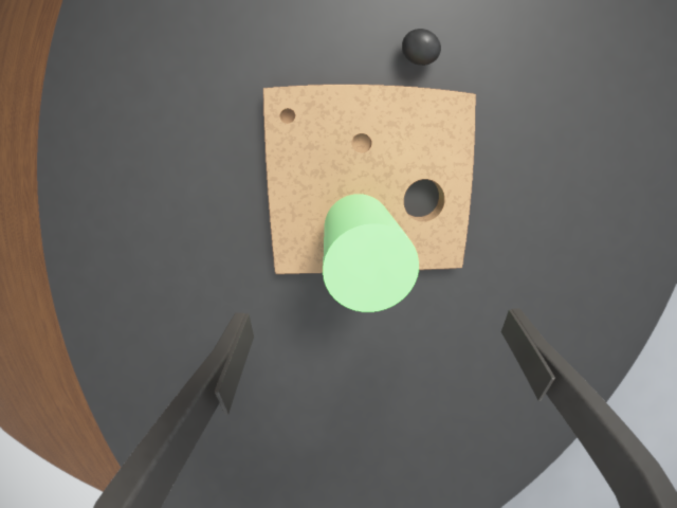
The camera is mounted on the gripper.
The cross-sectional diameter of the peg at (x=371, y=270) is 44 mm.
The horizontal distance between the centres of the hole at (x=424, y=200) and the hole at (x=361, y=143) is 56 mm.
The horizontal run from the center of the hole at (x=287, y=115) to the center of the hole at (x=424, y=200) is 104 mm.
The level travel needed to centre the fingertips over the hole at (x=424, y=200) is 53 mm.
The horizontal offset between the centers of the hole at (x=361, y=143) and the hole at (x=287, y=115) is 49 mm.
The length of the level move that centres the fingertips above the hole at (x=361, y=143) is 68 mm.
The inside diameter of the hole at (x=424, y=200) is 30 mm.
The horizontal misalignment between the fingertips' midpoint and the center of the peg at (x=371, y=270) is 13 mm.
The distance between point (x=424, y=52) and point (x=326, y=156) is 90 mm.
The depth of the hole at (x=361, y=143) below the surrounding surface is 5 mm.
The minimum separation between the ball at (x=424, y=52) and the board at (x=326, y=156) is 15 mm.
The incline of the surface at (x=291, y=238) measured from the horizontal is 0 deg.
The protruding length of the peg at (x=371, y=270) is 69 mm.
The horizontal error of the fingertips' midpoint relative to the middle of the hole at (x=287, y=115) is 97 mm.
